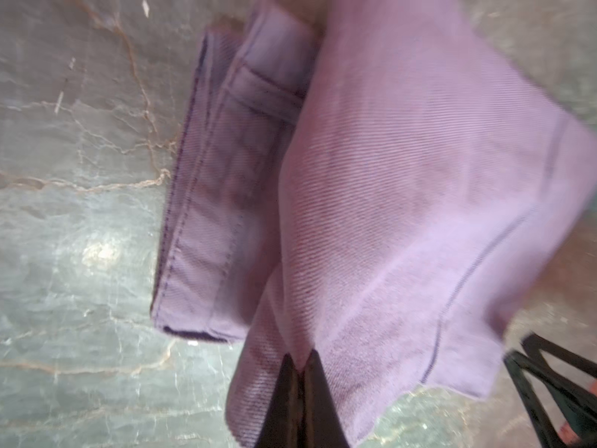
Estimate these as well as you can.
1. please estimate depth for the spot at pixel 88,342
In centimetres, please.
Around 15.6 centimetres
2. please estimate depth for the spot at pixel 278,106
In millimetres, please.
Around 143 millimetres
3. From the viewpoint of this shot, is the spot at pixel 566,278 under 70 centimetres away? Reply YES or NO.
YES
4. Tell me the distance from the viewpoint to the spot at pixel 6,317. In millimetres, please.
Around 138 millimetres
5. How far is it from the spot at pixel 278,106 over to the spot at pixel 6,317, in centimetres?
Around 18.4 centimetres
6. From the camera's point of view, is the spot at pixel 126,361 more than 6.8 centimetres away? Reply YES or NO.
YES
